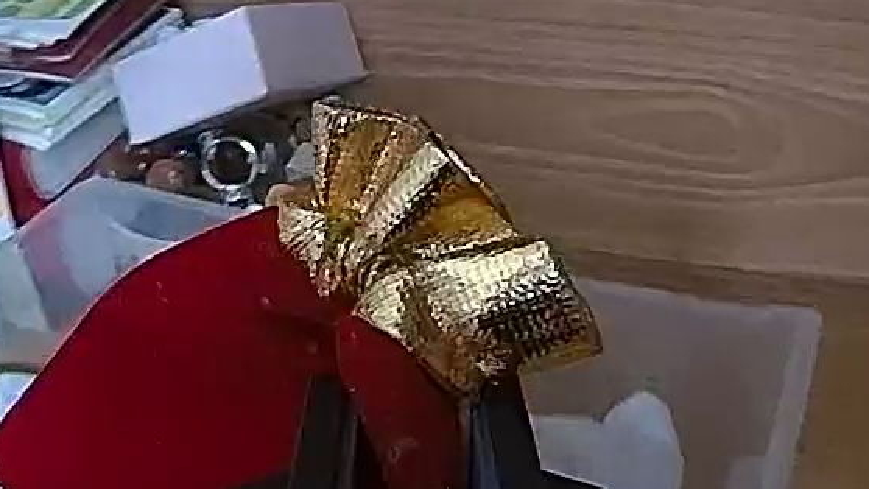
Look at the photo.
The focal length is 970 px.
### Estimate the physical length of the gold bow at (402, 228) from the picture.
4.0 centimetres

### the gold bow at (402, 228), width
2.2 centimetres

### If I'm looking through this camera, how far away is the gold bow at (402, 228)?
11.6 centimetres

